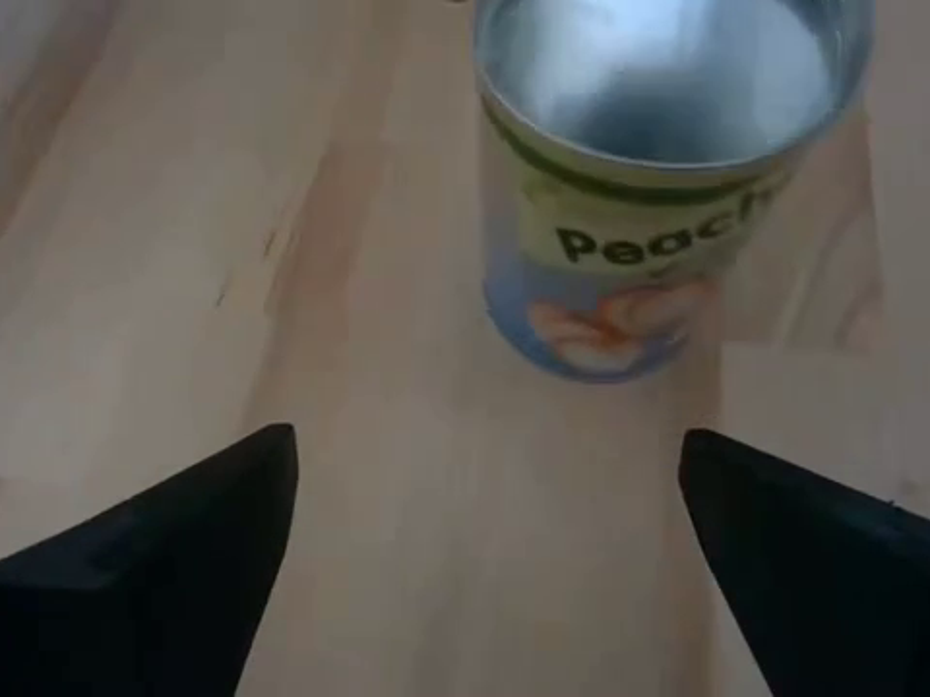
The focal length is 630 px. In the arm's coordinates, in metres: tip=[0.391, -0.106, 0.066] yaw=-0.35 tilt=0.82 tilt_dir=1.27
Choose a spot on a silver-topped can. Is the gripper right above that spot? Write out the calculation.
Silver-topped can: pixel (659, 99)
Spot straight below the gripper: (500, 540)
Error right in the picture ≈ 0.030 m
Error up in the picture ≈ 0.058 m
Picture right, in the arm's axes = (cos(yaw), sin(yaw)) = (cos(-0.35), sin(-0.35)) = (0.939, -0.343)
Picture up, in the arm's axes = (-sin(yaw), cos(yaw)) = (0.343, 0.939)
Move = error right * picture right + error up * picture up = 0.030 * (0.939, -0.343) + 0.058 * (0.343, 0.939) = (0.048, 0.044) m
New position = tip + move = (0.391, -0.106) + (0.048, 0.044) = (0.439, -0.062) m
Distance to move = sqrt(0.048^2 + 0.044^2) = 0.065 m
Lined up (within 0.02 m)? 0.065 >= 0.02, so no
